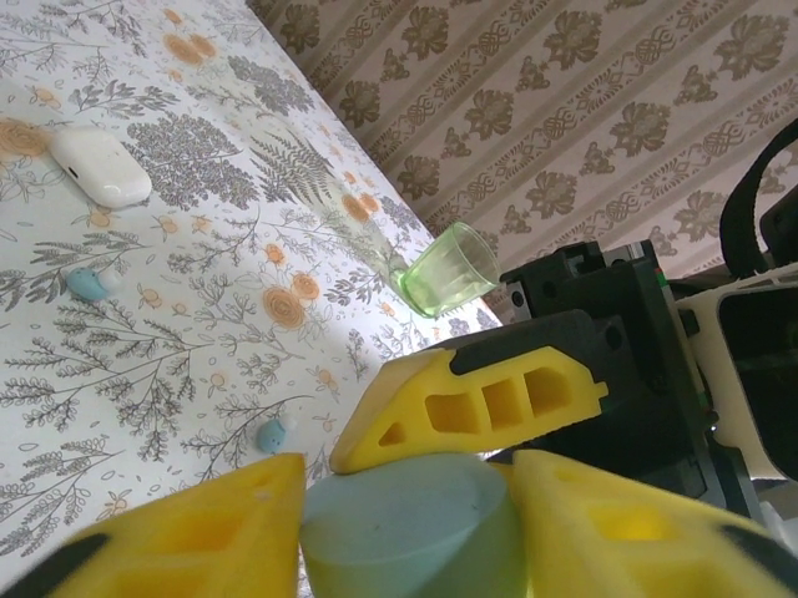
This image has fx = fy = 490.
* **max dimension of the green cup:** 0.11 m.
* **the green cup width across:** 0.07 m.
* **real distance the squarer white case near <92, 156> to the green cup near <455, 270>:** 0.32 m.
